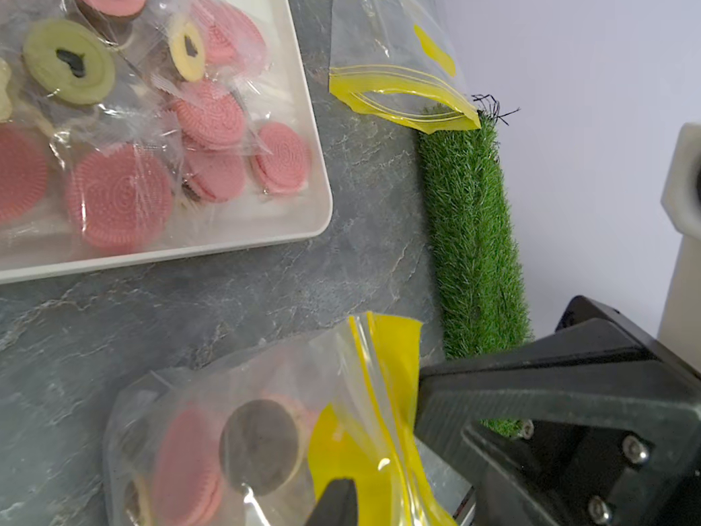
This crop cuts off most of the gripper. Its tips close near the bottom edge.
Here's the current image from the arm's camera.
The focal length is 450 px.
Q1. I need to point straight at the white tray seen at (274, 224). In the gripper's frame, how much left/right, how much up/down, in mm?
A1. Left 88 millimeters, down 36 millimeters

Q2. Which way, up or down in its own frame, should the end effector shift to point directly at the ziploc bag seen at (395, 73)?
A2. Up

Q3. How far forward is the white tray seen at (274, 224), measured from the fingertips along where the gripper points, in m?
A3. 0.213 meters

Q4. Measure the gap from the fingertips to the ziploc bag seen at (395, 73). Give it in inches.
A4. 14.3 inches

